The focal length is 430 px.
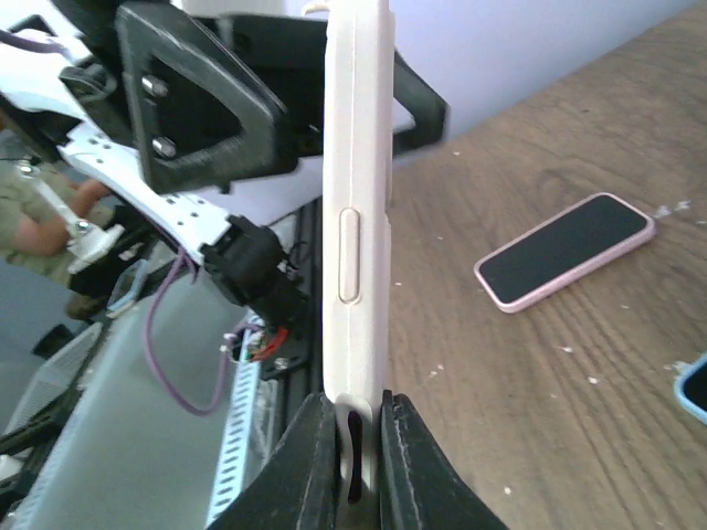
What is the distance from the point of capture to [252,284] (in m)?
0.49

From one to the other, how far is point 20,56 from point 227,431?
1.358 ft

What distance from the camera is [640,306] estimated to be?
13.32 inches

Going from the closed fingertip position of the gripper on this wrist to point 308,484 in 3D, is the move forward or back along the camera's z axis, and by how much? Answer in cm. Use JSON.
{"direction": "back", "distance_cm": 3.7}

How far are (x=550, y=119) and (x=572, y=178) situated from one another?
0.15 m

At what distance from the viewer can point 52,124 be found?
1.466 feet

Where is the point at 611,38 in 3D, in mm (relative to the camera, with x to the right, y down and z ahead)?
(414, -362, 680)

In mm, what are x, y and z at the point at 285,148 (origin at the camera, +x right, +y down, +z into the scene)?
(-19, -33, 122)

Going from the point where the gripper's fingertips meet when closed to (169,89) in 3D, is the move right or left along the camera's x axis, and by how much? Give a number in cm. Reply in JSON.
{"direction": "left", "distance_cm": 6.7}

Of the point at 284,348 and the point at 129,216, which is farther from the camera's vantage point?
the point at 129,216

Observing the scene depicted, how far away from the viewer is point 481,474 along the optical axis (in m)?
0.32

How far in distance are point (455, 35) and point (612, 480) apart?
0.64m

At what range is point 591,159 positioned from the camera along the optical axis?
0.49 metres

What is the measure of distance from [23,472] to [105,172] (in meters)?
0.51

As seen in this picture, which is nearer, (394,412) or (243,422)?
(394,412)

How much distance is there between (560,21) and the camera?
0.66 m

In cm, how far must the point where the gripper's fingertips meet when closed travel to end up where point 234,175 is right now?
8.9

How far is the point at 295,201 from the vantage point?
82.9 centimetres

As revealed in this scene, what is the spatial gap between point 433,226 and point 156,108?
442 mm

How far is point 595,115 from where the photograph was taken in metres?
0.54

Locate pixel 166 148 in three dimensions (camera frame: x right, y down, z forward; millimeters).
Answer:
(-70, -44, 161)

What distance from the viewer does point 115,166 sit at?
1.527 ft

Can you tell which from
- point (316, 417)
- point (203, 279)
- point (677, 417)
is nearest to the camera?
point (316, 417)

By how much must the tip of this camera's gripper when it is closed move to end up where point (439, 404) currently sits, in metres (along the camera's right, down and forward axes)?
(0.075, 0.087, 0.278)

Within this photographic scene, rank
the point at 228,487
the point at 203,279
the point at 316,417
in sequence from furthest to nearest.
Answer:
the point at 203,279 > the point at 228,487 > the point at 316,417

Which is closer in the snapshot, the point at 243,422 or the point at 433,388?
the point at 433,388

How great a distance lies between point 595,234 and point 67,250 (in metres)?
1.53
